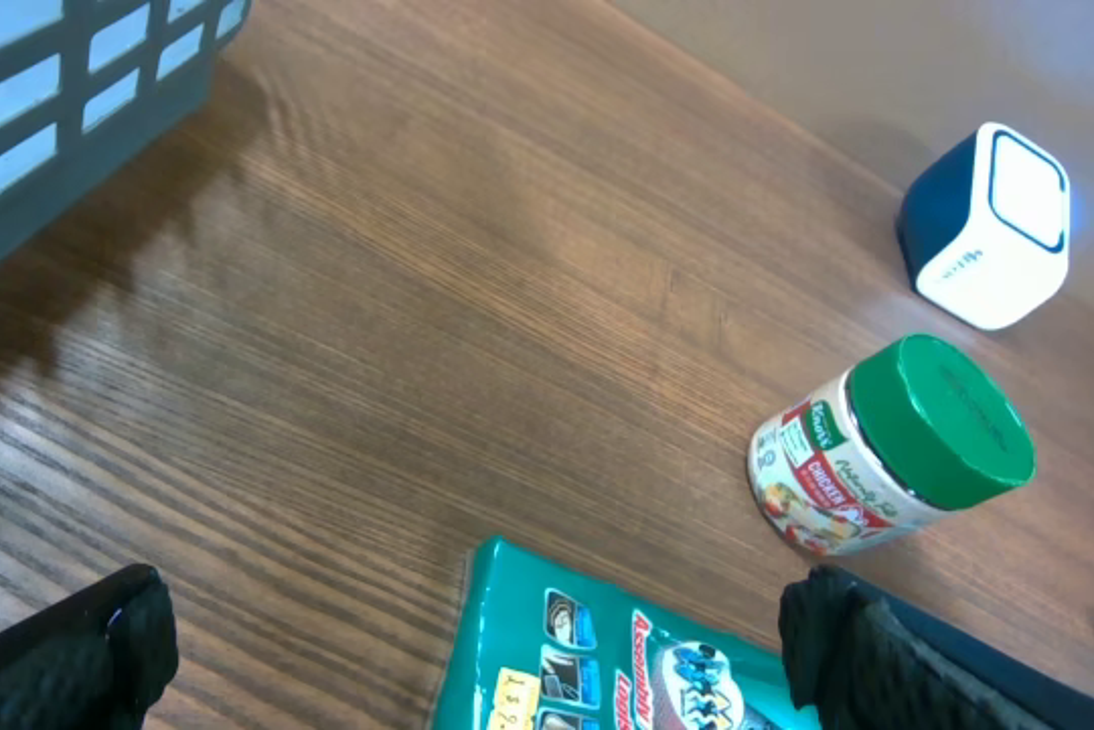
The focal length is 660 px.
Q: Suppose the arm on whichever side of the frame is closer handles the jar. Is that the left-side arm?
A: No
Q: If the jar were pushed to the right in the image, would it end up nearer the photo's centre?
A: No
